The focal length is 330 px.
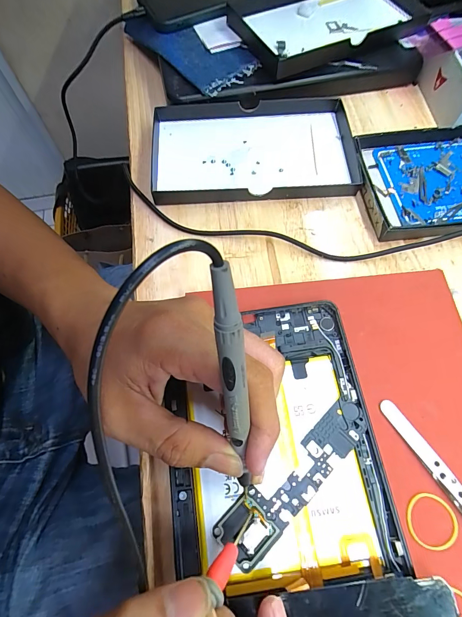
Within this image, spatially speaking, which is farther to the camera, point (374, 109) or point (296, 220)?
point (374, 109)

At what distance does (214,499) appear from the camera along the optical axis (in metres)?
0.189

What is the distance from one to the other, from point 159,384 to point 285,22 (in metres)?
0.428

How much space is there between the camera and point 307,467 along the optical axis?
0.635 feet

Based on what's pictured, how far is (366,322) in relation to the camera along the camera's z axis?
0.231 m

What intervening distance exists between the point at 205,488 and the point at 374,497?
0.097 m

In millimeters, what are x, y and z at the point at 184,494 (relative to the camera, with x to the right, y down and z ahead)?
(-27, 107, 190)

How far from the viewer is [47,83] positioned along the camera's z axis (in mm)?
812

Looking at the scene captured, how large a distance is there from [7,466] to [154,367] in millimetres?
309

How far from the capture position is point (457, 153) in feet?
0.954

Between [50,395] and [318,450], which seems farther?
[50,395]

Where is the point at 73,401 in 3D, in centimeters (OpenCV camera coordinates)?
(-17.6, 10.4, 36.8)

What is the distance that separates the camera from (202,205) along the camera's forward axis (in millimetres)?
285

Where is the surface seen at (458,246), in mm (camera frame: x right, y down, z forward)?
(183, -50, 264)

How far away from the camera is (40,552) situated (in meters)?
0.299

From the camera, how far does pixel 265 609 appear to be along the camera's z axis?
14.5cm

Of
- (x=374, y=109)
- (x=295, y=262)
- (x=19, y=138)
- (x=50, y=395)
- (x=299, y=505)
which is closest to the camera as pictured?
(x=299, y=505)

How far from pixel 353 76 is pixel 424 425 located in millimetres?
314

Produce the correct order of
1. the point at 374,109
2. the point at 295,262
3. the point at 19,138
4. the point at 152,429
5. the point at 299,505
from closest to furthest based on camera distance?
the point at 152,429 < the point at 299,505 < the point at 295,262 < the point at 374,109 < the point at 19,138

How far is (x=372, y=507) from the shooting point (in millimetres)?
185

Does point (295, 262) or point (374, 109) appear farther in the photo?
point (374, 109)

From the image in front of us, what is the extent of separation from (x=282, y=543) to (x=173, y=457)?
3.55 inches

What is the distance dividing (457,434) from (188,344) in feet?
0.608
